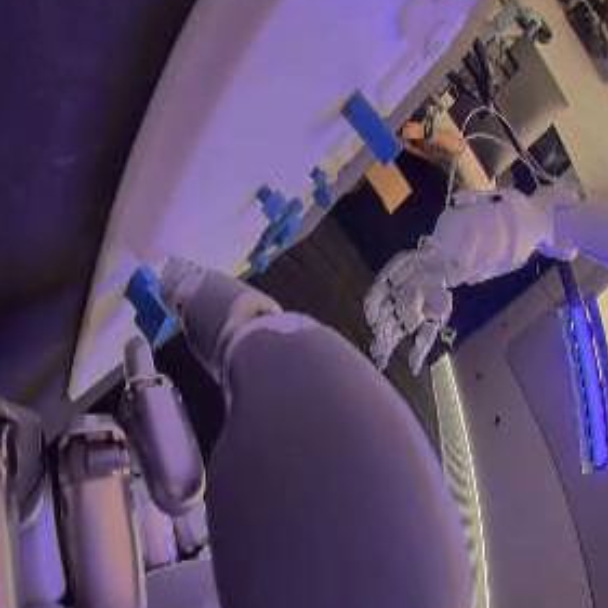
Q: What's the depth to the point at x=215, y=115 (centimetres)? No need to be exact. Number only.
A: 7
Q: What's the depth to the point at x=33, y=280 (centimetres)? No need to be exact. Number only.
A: 7
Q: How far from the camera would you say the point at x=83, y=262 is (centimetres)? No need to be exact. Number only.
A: 9
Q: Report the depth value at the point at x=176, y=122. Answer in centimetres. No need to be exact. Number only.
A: 7
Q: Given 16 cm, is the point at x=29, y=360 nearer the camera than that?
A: Yes
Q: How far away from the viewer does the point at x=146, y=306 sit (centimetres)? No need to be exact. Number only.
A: 11
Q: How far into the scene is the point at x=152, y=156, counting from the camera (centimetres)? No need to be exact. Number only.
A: 8
